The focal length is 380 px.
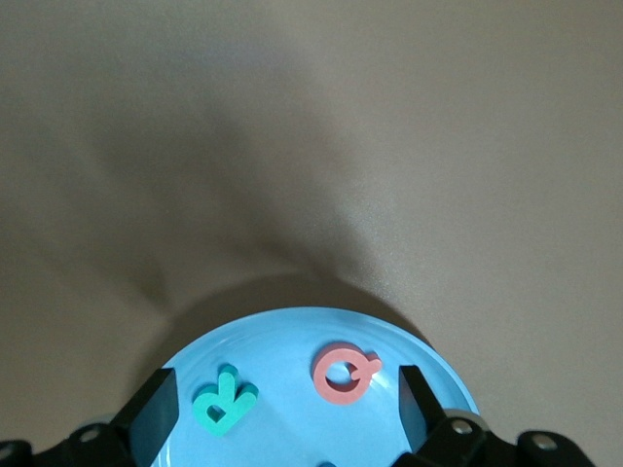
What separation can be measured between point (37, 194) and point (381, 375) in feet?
0.671

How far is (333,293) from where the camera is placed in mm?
207

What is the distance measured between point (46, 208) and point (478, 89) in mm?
231

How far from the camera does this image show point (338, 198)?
0.199m

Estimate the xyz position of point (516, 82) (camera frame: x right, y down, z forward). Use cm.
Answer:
(10.6, -8.0, 19.6)

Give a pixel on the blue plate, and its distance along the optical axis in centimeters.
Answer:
[292,341], 20.2 centimeters

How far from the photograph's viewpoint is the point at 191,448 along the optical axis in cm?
20.9

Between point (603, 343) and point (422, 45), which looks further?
point (603, 343)

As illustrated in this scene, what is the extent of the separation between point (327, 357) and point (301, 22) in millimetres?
172

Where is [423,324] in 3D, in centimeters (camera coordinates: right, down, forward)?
(6.2, 5.1, 21.3)

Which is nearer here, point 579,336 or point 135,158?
point 135,158

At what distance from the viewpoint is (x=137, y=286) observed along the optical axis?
0.200m

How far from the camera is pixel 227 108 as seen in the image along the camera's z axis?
0.189 metres

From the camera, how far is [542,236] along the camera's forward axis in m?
0.209

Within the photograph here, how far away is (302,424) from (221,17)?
220mm

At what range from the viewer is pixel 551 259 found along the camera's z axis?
0.211 metres

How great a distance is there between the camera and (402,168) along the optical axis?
0.653 feet
